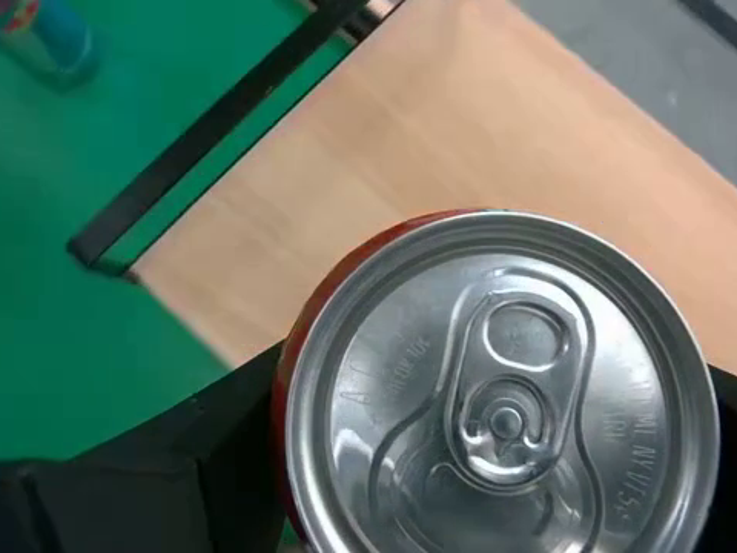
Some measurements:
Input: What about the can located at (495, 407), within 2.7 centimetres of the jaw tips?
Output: no
